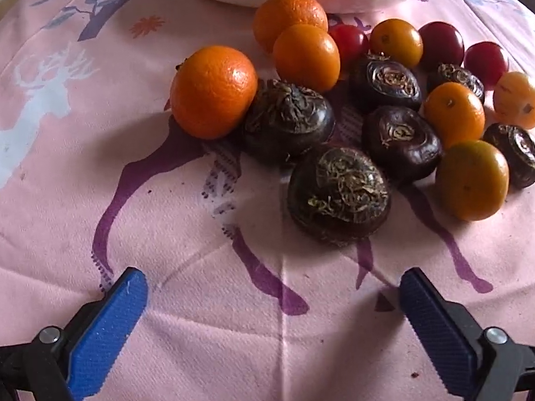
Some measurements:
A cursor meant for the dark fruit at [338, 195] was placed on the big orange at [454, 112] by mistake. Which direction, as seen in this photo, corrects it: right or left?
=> Left
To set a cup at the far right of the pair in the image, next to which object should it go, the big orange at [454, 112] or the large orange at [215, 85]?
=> The big orange
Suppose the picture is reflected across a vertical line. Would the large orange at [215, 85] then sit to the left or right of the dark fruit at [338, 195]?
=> Right
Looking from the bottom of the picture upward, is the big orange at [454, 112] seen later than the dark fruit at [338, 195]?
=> Yes
